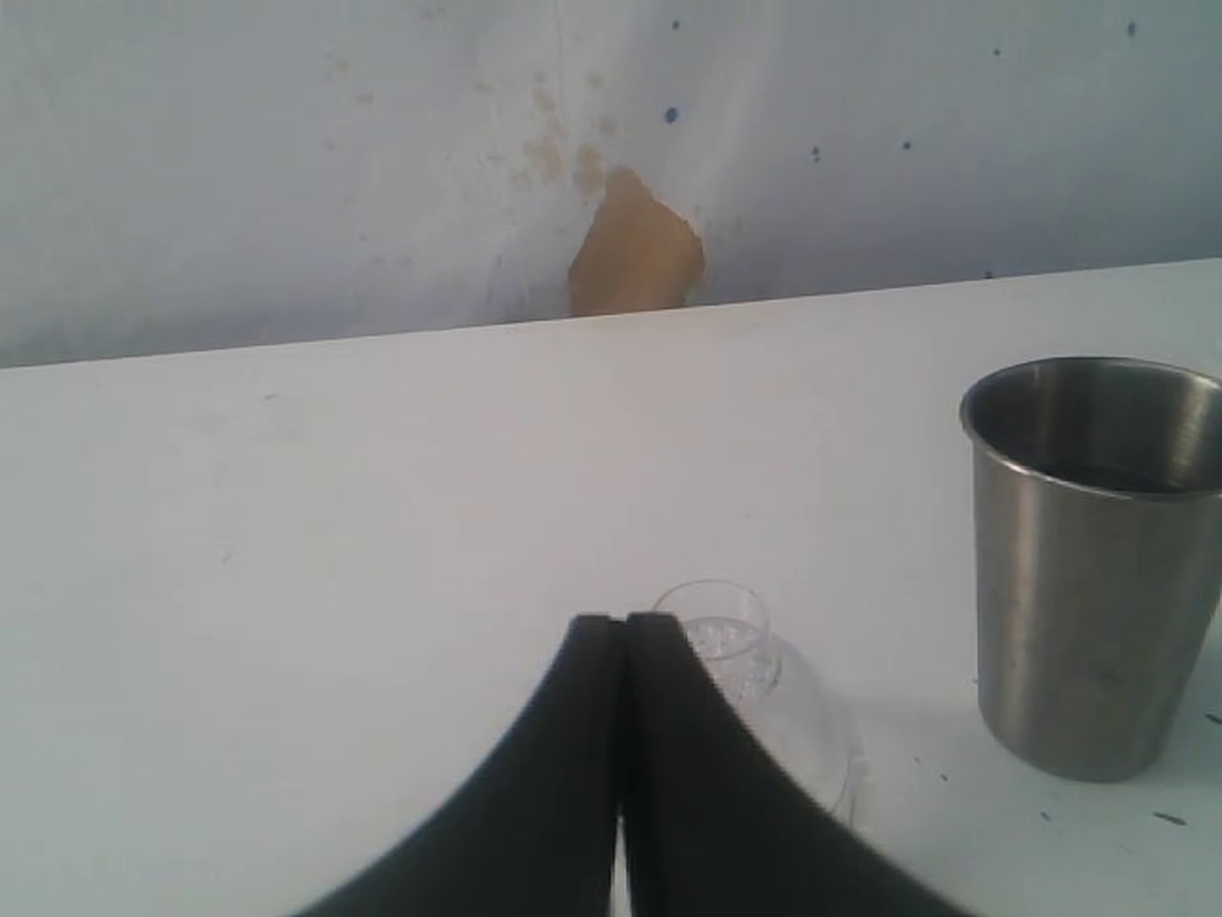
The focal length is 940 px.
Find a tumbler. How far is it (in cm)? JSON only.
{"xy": [1098, 575], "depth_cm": 27.5}
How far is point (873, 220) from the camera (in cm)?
72.8
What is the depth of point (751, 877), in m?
0.064
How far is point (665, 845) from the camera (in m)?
0.071
